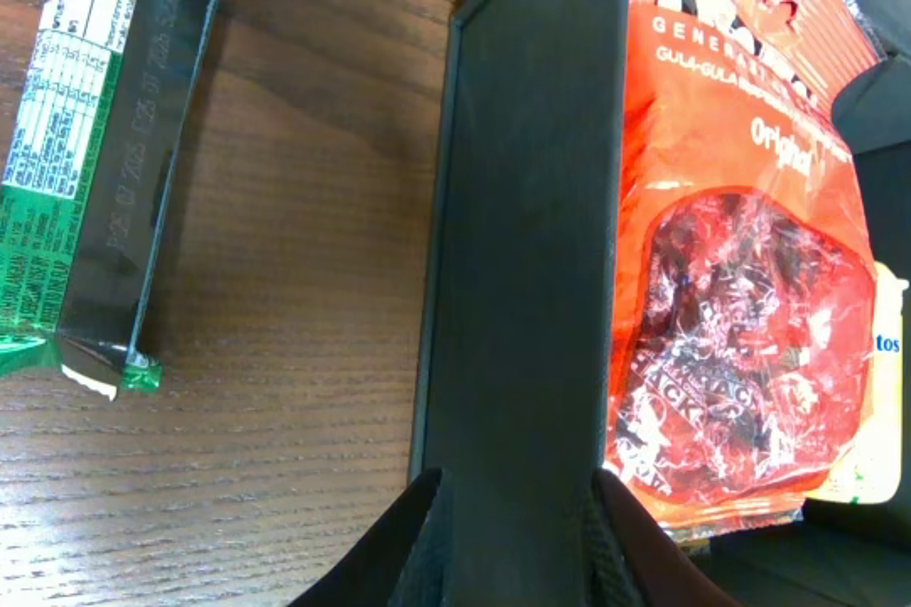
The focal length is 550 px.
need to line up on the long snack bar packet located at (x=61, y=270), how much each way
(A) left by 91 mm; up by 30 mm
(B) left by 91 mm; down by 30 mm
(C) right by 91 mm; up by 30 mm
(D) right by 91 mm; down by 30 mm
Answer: (A) left by 91 mm; up by 30 mm
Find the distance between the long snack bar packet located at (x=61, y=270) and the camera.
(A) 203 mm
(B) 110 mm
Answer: (B) 110 mm
